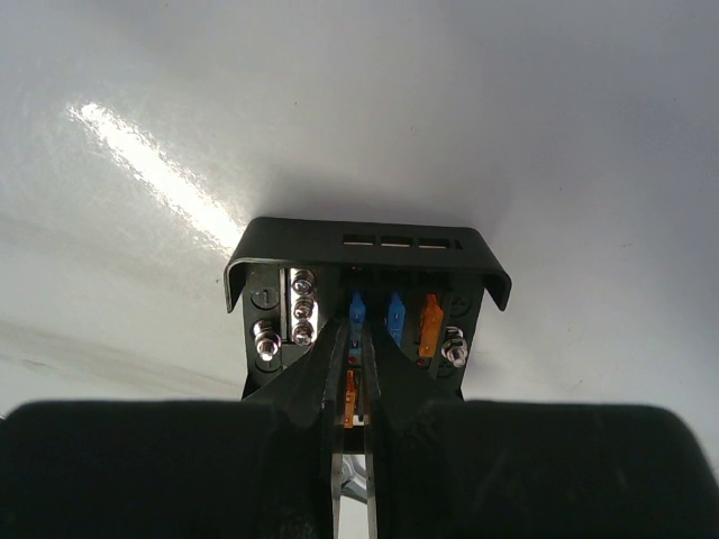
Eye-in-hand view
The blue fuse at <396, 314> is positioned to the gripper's right.
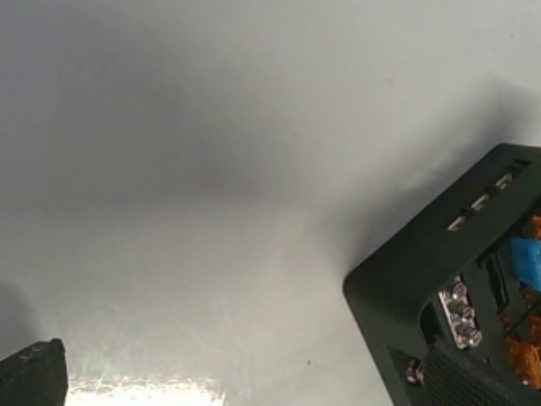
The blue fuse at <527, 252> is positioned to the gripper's right.
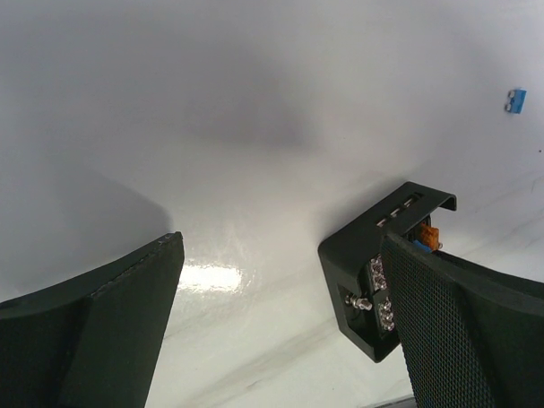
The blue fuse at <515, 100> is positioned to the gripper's right.
